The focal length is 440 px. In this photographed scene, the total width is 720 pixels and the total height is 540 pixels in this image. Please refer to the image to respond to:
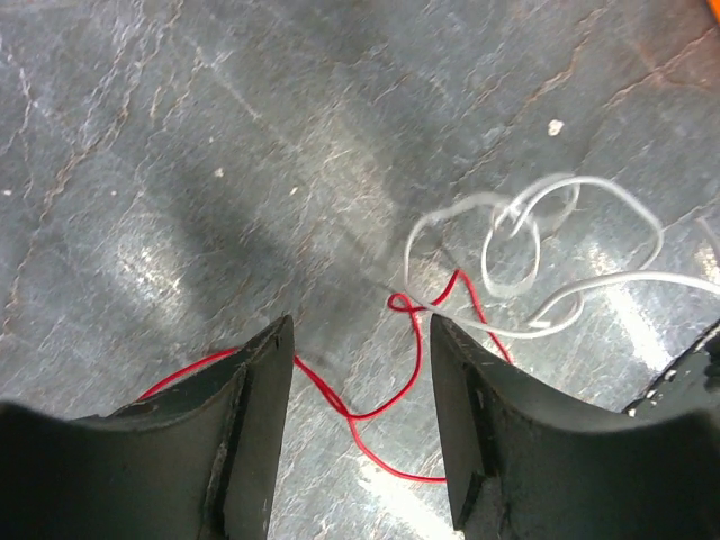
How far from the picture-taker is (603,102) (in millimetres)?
188

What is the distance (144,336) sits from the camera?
0.15 metres

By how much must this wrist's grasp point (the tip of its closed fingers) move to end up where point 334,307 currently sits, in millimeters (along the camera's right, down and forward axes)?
(-10, -5, 24)

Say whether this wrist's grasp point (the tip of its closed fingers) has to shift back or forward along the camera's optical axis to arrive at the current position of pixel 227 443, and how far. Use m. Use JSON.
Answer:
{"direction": "back", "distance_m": 0.071}

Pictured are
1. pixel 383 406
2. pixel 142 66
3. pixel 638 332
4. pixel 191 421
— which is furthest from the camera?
pixel 638 332

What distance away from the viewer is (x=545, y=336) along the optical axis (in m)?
0.21

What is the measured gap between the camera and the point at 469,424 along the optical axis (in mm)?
94

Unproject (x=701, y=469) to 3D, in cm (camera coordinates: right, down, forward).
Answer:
(2.6, 1.6, 3.4)

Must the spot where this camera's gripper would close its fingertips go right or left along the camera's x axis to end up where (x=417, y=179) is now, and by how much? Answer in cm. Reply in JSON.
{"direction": "right", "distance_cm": 2.2}

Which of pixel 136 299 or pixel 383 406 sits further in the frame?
pixel 383 406

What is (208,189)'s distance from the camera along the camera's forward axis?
15.0 cm

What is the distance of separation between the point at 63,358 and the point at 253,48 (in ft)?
0.40

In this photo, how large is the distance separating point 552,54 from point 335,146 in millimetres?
97

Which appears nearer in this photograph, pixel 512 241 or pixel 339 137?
pixel 339 137

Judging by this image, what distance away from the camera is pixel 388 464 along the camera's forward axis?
197mm

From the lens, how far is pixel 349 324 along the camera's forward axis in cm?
17.6

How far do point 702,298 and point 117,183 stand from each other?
278 mm

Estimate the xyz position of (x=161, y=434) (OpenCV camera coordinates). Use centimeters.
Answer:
(-2.5, 2.0, 5.4)

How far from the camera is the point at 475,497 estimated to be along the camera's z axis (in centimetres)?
8.9

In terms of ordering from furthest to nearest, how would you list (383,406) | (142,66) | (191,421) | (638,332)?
(638,332)
(383,406)
(142,66)
(191,421)

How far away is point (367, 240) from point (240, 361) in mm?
81

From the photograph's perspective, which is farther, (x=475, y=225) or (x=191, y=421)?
(x=475, y=225)

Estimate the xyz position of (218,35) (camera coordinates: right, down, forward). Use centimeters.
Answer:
(-4.8, -7.6, 14.1)

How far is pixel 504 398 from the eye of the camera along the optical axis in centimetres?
8.0

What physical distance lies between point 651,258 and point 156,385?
0.23 meters

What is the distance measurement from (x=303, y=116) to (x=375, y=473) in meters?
0.15

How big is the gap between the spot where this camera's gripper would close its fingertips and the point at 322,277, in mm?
30
